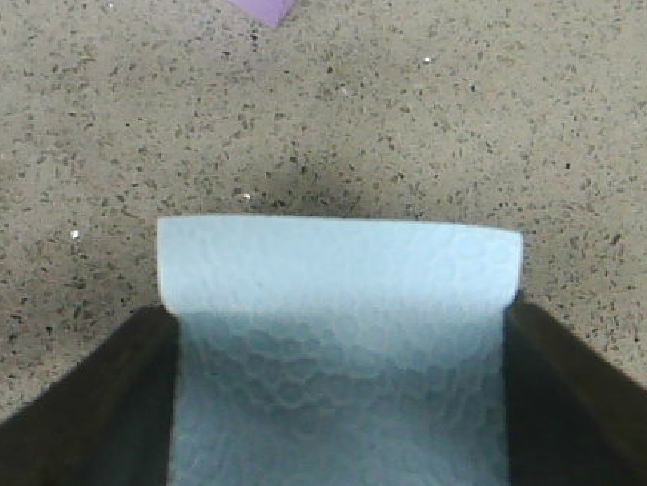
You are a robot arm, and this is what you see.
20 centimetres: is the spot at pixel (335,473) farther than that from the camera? no
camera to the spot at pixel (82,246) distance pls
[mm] Estimated at 233 millimetres.
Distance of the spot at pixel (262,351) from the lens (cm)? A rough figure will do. 11 centimetres from the camera.
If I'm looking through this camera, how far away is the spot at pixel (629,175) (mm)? 275 millimetres or so.
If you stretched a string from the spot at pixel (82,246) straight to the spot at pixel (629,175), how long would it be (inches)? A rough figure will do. Roughly 8 inches in a straight line.
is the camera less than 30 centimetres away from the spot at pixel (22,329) yes
